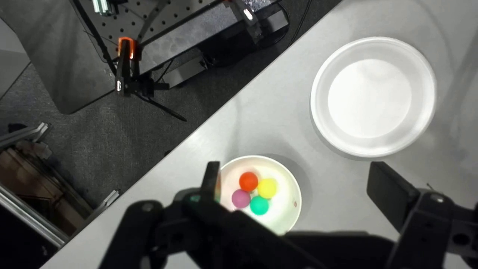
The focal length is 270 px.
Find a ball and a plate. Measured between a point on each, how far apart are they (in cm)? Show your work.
Ball: at (248, 182), depth: about 54.4 cm
Plate: at (370, 99), depth: about 52.9 cm
Offset across the image: about 28.5 cm
Depth offset = 54.4 - 52.9 = 1.5 cm
Total distance = sqrt(offset across the image^2 + depth offset^2) = sqrt(28.5^2 + 1.5^2) = 28.5 cm
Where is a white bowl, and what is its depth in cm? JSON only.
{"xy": [286, 190], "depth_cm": 54.7}
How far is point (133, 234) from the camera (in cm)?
9.3
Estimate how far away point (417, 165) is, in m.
0.542
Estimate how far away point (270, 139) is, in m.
0.569
